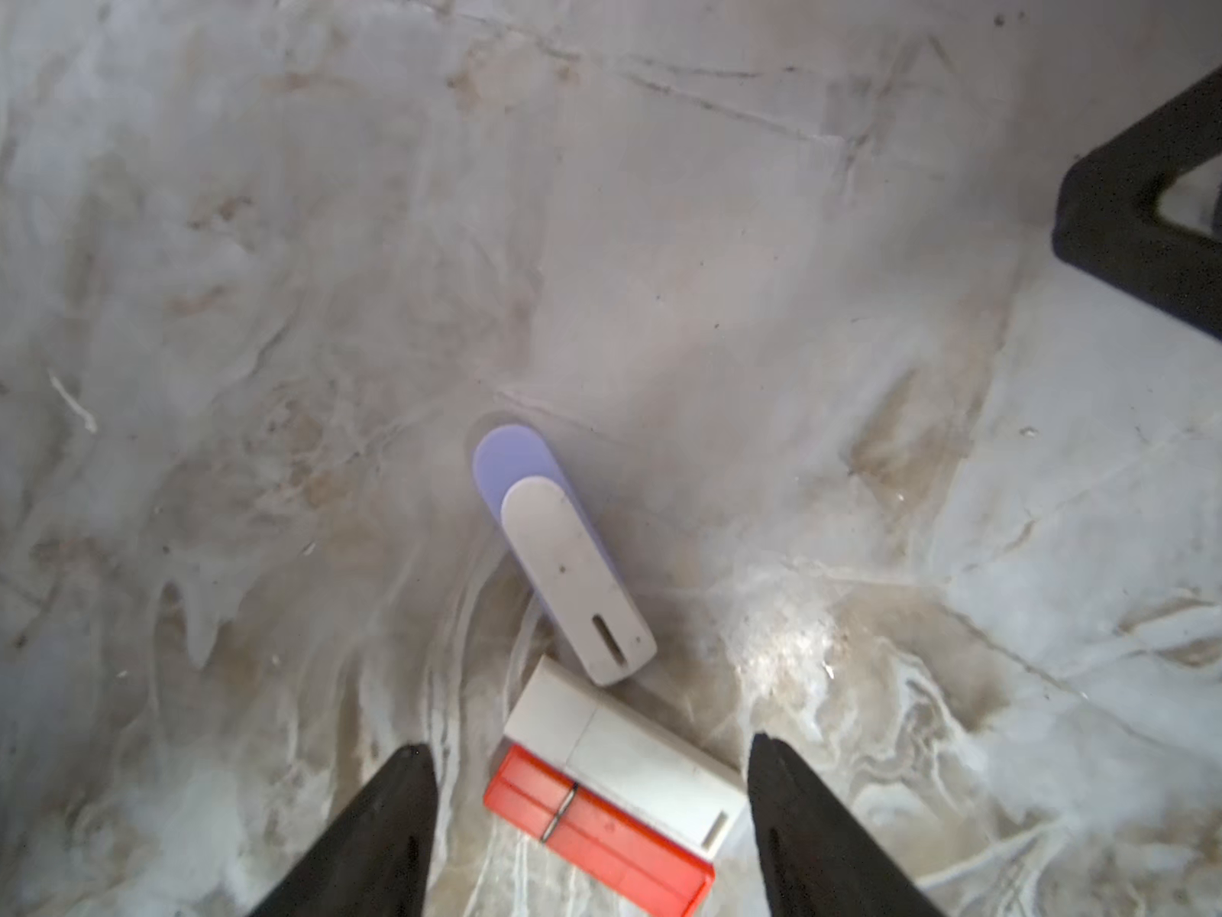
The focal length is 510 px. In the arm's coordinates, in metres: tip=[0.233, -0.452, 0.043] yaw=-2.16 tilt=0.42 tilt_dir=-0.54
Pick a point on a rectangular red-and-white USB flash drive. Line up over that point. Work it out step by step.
Rectangular red-and-white USB flash drive: at (606, 785)
Spot straight below the gripper: (598, 714)
Gap right in the picture: about 0.001 m
Gap up in the picture: about -0.015 m
Picture right, in the arm's axes = (cos(yaw), sin(yaw)) = (cos(-2.16), sin(-2.16)) = (-0.556, -0.831)
Picture up, in the arm's axes = (-sin(yaw), cos(yaw)) = (0.831, -0.556)
Move = gap right * picture right + gap up * picture up = 0.001 * (-0.556, -0.831) + (-0.015) * (0.831, -0.556) = (-0.013, 0.008) m
Goal = tip + move = (0.233, -0.452) + (-0.013, 0.008) = (0.220, -0.444) m
Distance to move = sqrt((-0.013)^2 + 0.008^2) = 0.015 m
Lined up already (within 0.02 m)? 0.015 < 0.02, so yes
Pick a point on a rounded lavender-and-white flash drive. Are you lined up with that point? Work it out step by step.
Rounded lavender-and-white flash drive: at (559, 557)
Spot straight below the gripper: (598, 714)
Gap right in the picture: about -0.009 m
Gap up in the picture: about 0.031 m
Picture right, in the arm's axes = (cos(yaw), sin(yaw)) = (cos(-2.16), sin(-2.16)) = (-0.556, -0.831)
Picture up, in the arm's axes = (-sin(yaw), cos(yaw)) = (0.831, -0.556)
Move = gap right * picture right + gap up * picture up = -0.009 * (-0.556, -0.831) + 0.031 * (0.831, -0.556) = (0.031, -0.010) m
Goal = tip + move = (0.233, -0.452) + (0.031, -0.010) = (0.264, -0.462) m
Distance to move = sqrt(0.031^2 + (-0.010)^2) = 0.033 m
Lined up (within 0.02 m)? 0.033 >= 0.02, so no
